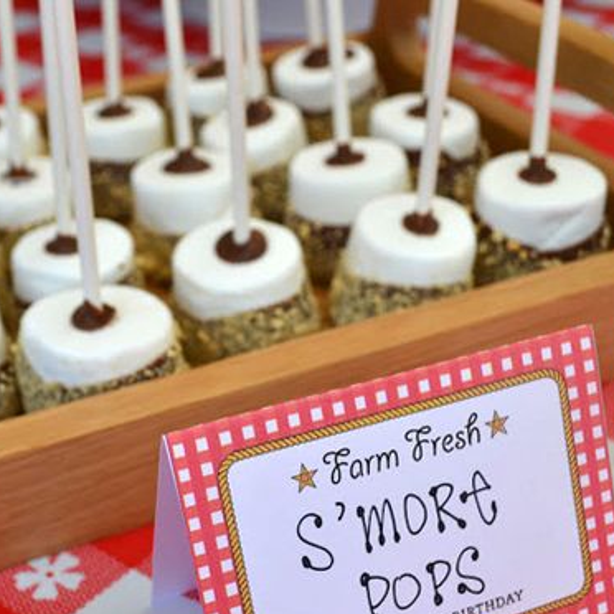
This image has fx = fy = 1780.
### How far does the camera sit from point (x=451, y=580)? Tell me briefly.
28.3 cm or so.

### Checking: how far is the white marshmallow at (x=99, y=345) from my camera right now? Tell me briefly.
Approximately 32.2 cm.

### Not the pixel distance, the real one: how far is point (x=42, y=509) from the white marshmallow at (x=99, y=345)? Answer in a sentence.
The distance is about 3.1 cm.

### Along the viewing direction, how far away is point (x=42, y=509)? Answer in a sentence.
The camera is 31.9 cm from point (x=42, y=509).

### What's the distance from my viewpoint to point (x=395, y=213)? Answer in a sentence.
I'd say 35.6 cm.

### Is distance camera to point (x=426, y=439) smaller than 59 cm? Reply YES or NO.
YES

